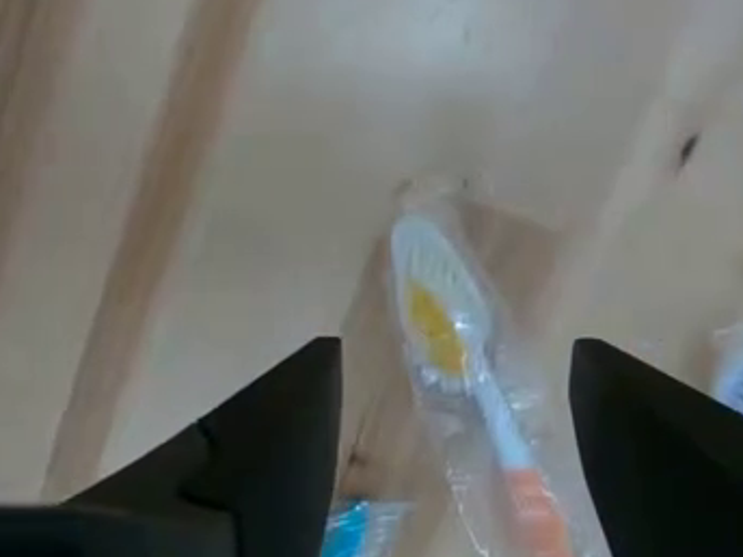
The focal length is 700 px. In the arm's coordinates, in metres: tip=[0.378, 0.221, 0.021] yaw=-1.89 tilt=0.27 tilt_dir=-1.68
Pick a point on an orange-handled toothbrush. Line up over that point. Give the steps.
Orange-handled toothbrush: pixel (461, 370)
Where the gripper would land: (406, 297)
Gap right in the image: about 0.012 m
Gap up in the image: about -0.017 m
Image right, in the arm's axes = (cos(yaw), sin(yaw)) = (cos(-1.89), sin(-1.89)) = (-0.314, -0.949)
Image up, in the arm's axes = (-sin(yaw), cos(yaw)) = (0.949, -0.314)
Move = gap right * image right + gap up * image up = 0.012 * (-0.314, -0.949) + (-0.017) * (0.949, -0.314) = (-0.020, -0.006) m
Target = tip + move = (0.378, 0.221) + (-0.020, -0.006) = (0.358, 0.215) m
Distance to move = sqrt((-0.020)^2 + (-0.006)^2) = 0.021 m
Lined up before the move (within 0.02 m)? 0.021 >= 0.02, so no
